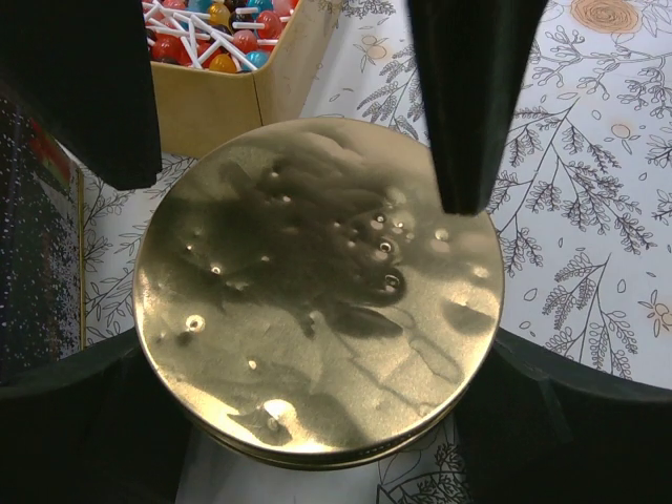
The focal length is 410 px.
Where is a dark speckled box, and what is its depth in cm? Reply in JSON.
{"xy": [40, 272], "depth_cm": 13.1}
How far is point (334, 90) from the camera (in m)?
0.210
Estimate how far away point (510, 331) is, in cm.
15.1
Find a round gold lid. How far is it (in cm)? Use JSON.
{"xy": [318, 310], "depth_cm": 8.5}
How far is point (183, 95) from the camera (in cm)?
15.4
